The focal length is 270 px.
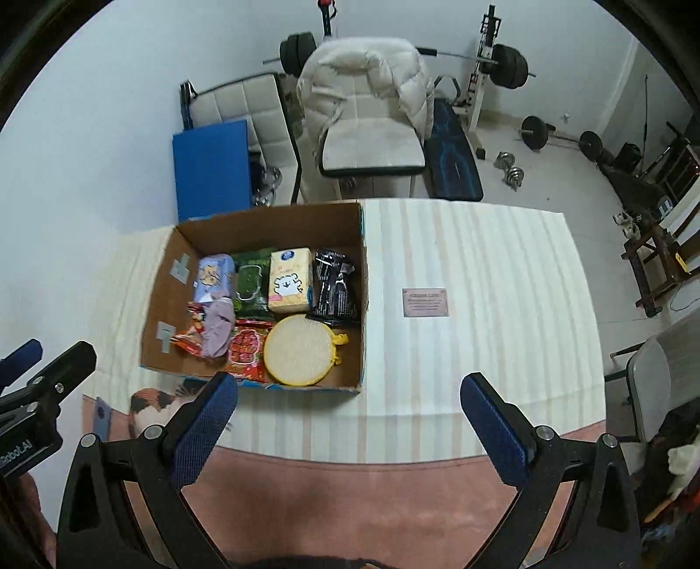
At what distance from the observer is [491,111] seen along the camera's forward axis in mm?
1595

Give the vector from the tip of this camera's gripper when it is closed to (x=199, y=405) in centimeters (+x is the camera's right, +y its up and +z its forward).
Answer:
(-5.5, -0.3, -4.9)

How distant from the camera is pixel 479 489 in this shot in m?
0.30

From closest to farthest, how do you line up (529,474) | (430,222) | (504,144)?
(529,474) → (430,222) → (504,144)

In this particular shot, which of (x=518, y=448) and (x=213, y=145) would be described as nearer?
(x=518, y=448)

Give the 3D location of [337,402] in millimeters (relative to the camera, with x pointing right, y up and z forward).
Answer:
(-15, -154, 371)

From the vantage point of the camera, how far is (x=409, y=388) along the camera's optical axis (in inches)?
14.59

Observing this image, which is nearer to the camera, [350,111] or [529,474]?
[529,474]

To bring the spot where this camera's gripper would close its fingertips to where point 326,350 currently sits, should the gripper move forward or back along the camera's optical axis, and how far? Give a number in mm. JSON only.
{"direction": "forward", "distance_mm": 246}

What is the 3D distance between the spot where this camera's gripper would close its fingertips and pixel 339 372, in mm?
258

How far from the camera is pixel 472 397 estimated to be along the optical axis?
3.78 inches

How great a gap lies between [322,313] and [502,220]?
402 millimetres

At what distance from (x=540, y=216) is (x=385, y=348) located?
0.46 meters

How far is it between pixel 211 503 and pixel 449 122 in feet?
6.54

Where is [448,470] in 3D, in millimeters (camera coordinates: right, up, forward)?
(149, -258, 317)

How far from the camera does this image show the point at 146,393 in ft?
1.28

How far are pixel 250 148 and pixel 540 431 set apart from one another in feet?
3.73

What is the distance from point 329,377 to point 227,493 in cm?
27.4

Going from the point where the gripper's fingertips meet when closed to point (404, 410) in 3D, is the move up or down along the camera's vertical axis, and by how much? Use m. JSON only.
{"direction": "down", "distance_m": 0.129}

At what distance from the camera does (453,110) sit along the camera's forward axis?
1414 millimetres

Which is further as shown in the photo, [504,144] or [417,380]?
[504,144]

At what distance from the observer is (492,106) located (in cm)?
154.4

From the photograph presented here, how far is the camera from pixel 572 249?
42.8cm

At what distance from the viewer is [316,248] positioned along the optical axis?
45.8 cm

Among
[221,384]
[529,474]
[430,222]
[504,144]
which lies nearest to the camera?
[529,474]

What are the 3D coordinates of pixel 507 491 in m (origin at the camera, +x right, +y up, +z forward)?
(0.257, -0.313, 0.288)

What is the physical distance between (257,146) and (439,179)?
94.1 centimetres
